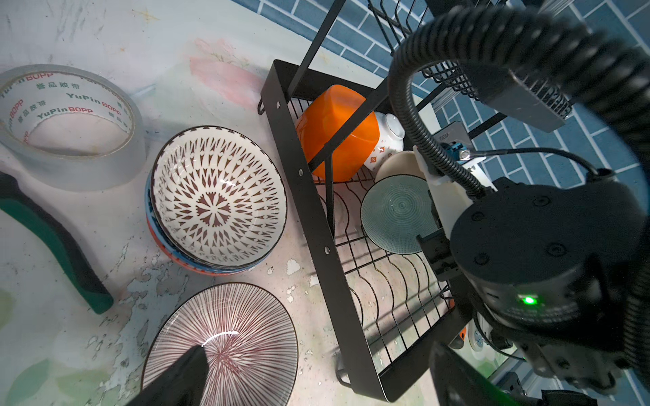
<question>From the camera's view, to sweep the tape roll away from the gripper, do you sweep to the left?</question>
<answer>yes</answer>
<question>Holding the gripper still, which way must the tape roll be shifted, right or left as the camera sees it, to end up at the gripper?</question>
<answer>right</answer>
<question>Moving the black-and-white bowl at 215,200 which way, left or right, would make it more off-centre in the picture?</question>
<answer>left</answer>
